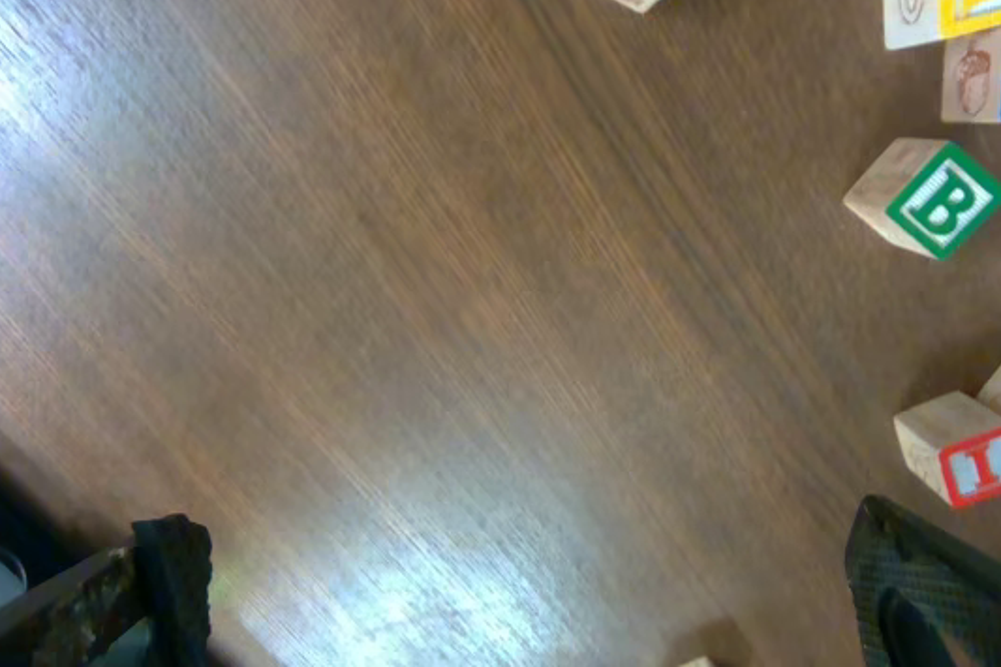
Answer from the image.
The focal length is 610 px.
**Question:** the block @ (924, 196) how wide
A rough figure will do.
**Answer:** Close to 42 mm.

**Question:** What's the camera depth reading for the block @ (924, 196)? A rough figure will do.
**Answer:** 210 mm from the camera.

